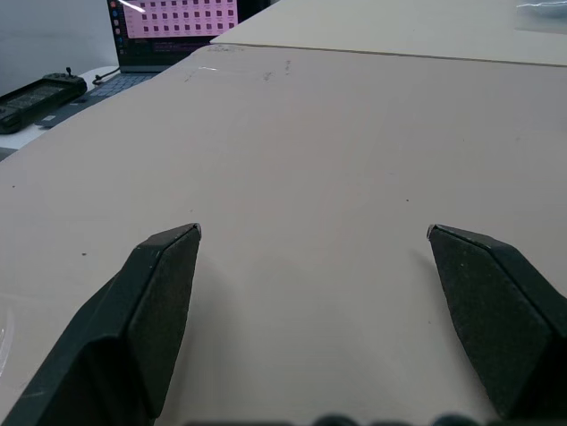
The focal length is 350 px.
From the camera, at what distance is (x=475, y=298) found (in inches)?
3.11

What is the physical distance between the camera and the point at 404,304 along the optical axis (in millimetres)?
101

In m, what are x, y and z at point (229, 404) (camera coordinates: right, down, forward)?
(-0.013, 0.045, 0.081)

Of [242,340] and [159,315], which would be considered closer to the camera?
[159,315]

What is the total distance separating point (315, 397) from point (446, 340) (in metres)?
0.04

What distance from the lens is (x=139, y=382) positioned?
63 millimetres

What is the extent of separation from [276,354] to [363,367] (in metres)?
0.02

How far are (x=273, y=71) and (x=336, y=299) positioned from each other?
0.22m

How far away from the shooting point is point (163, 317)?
7.2 centimetres

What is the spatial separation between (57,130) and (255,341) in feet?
0.62

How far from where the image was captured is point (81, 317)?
62 mm

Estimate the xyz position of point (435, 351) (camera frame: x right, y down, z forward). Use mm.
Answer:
(39, 36, 90)

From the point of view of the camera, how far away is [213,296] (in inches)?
4.14

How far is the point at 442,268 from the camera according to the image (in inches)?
3.76

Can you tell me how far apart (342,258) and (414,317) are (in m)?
0.03

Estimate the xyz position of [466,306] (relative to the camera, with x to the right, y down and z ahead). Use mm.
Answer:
(43, 22, 83)

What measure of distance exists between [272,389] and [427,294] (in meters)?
0.05

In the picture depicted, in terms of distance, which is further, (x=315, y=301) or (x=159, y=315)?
(x=315, y=301)

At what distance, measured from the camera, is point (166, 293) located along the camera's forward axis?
7.4 centimetres

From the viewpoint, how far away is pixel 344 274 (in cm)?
11.1
